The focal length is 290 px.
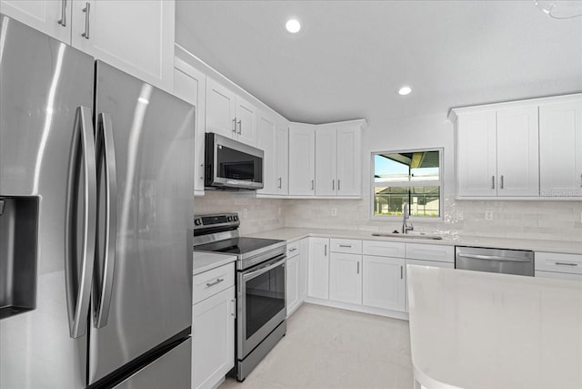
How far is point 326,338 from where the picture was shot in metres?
2.73

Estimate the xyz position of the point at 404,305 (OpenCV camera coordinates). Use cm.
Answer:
(123, 121, 310)

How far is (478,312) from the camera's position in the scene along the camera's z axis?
3.32ft

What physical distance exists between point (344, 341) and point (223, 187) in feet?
5.97

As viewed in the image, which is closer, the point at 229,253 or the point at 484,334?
the point at 484,334

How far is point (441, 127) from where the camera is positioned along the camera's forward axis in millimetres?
3564

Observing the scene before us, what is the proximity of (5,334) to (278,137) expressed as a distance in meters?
3.02

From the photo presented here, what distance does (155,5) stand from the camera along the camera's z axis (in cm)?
139

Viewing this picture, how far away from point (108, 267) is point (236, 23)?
161 cm

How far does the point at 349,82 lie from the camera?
8.78ft

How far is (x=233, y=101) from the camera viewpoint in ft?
8.52

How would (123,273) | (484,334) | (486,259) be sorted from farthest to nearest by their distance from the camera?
1. (486,259)
2. (123,273)
3. (484,334)

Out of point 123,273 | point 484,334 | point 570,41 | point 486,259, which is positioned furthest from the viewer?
point 486,259

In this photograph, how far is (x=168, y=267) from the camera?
1233mm

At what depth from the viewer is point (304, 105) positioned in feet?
10.8

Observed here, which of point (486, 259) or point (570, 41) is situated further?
point (486, 259)

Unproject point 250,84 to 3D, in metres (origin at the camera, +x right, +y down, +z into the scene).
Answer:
(-0.38, -1.04, 2.70)

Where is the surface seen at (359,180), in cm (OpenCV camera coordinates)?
(90, -18, 374)

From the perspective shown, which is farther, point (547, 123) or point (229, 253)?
point (547, 123)

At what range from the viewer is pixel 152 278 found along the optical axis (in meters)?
1.15

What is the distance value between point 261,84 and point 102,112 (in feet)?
6.38

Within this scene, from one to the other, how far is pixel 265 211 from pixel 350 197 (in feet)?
3.78

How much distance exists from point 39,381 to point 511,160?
384cm
